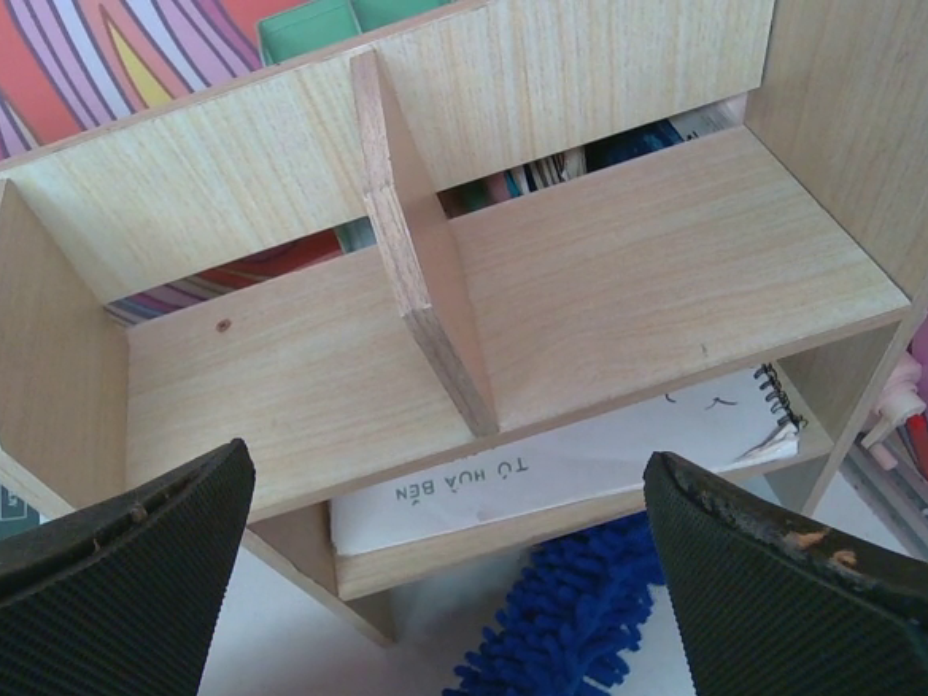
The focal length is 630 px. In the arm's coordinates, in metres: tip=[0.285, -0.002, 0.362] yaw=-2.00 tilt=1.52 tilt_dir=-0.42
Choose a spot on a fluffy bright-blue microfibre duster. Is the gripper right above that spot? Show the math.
Fluffy bright-blue microfibre duster: pixel (568, 652)
Where the gripper would land: (561, 692)
Offset right in the picture ≈ 0.006 m
Offset up in the picture ≈ 0.021 m
Picture right, in the arm's axes = (cos(yaw), sin(yaw)) = (cos(-2.00), sin(-2.00)) = (-0.416, -0.909)
Picture up, in the arm's axes = (-sin(yaw), cos(yaw)) = (0.909, -0.416)
Move = offset right · picture right + offset up · picture up = 0.006 · (-0.416, -0.909) + 0.021 · (0.909, -0.416) = (0.017, -0.014) m
Target = tip + move = (0.285, -0.002) + (0.017, -0.014) = (0.302, -0.016) m
Length of the move = √(0.017² + (-0.014)²) = 0.022 m
Lined up (within 0.02 m)? 0.022 ≥ 0.02, so no
